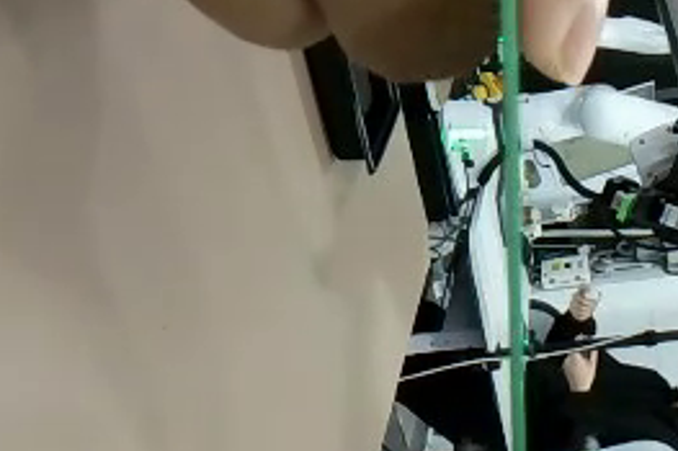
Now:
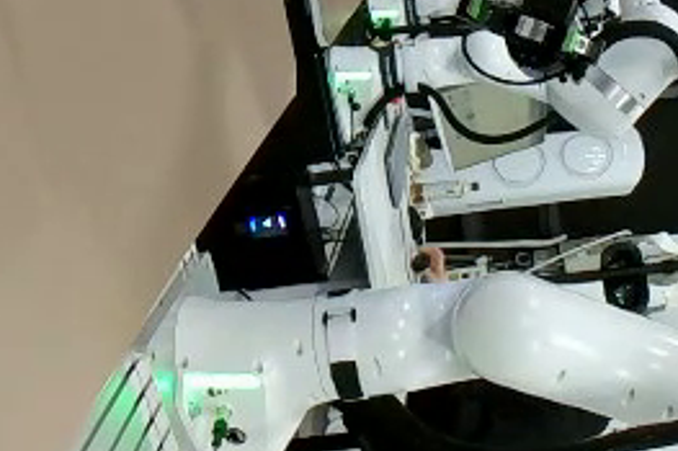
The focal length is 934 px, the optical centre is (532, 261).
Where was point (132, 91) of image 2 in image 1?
[297, 440]
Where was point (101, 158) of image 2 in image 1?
out of view
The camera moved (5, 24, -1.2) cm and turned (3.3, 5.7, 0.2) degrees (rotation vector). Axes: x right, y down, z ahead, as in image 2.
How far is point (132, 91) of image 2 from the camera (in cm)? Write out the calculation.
In image 1: (297, 440)
Lens distortion: too large to triangulate
Depth by eye ≈ 52.6 cm
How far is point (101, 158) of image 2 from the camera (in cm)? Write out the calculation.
In image 1: out of view, so can't triangulate
Depth by eye ≈ 47.2 cm
